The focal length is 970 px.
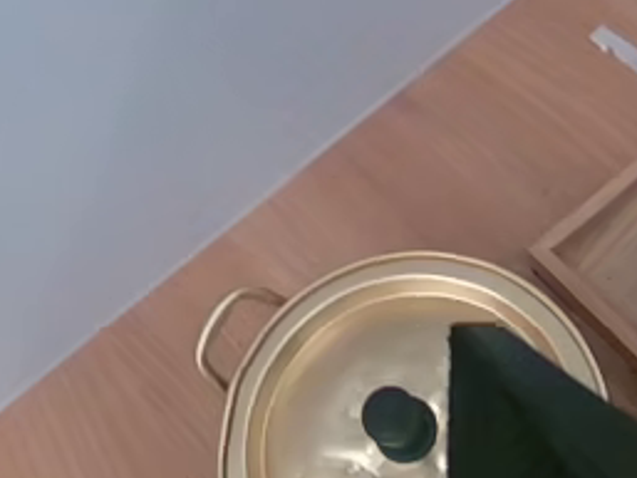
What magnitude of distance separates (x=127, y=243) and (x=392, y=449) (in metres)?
0.217

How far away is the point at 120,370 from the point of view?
0.575m

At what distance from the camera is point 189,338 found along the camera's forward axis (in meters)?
0.570

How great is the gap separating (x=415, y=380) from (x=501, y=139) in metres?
0.185

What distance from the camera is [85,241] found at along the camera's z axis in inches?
21.00

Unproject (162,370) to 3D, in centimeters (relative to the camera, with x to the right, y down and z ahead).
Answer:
(-9.0, 7.4, 56.6)

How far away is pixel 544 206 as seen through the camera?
53.3 centimetres

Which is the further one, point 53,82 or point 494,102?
point 494,102

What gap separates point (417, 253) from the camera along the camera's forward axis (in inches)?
18.04

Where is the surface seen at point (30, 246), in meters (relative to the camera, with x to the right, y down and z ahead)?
(-0.153, 0.004, 0.512)

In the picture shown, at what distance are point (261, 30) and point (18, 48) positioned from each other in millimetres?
133

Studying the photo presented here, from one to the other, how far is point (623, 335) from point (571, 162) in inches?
4.53

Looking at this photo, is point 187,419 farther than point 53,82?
Yes

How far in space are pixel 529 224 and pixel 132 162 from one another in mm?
216

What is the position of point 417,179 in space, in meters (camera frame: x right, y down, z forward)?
(0.057, -0.036, 0.566)

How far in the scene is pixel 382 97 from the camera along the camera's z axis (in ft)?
1.959

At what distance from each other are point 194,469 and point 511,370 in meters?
0.454

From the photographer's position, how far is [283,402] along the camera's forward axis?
454 millimetres

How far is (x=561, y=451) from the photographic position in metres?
0.083

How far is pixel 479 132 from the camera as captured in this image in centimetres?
56.6
